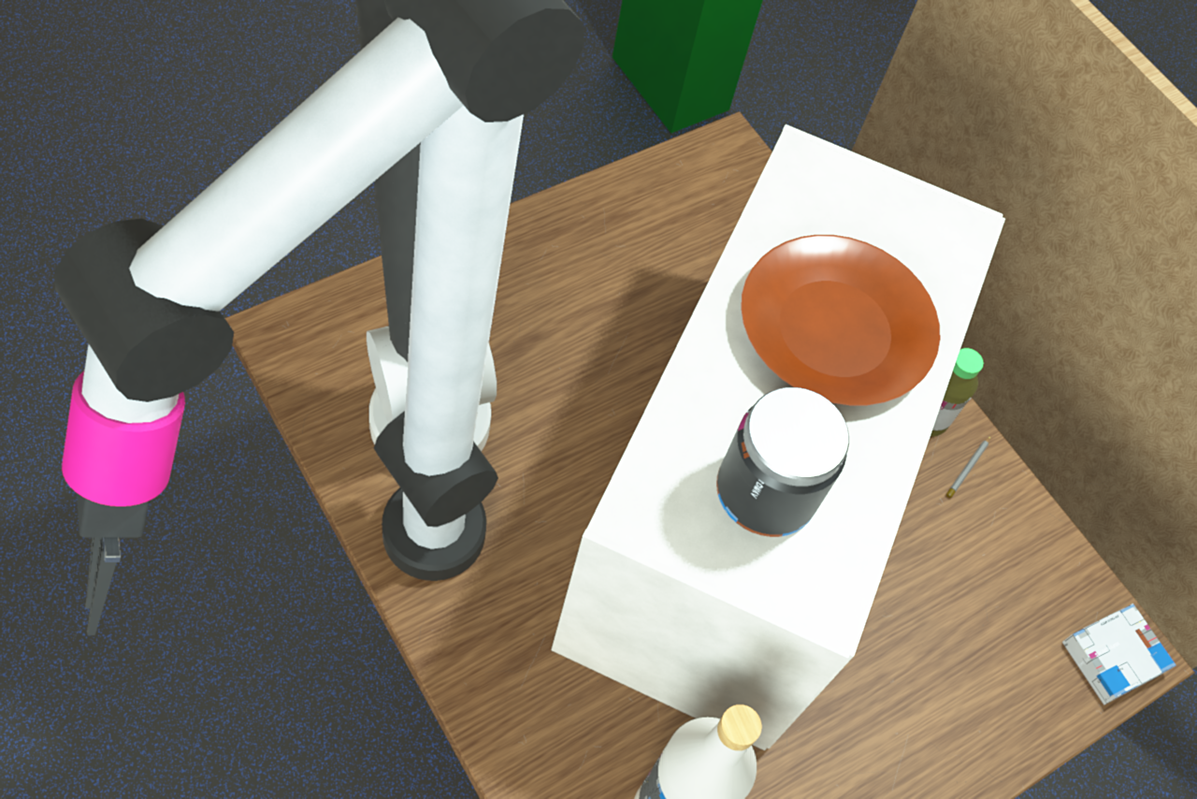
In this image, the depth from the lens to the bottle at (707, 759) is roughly 1.00 meters.
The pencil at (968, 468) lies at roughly 1.43 meters from the camera.
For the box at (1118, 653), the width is 0.09 meters.
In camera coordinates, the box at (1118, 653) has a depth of 1.32 meters.
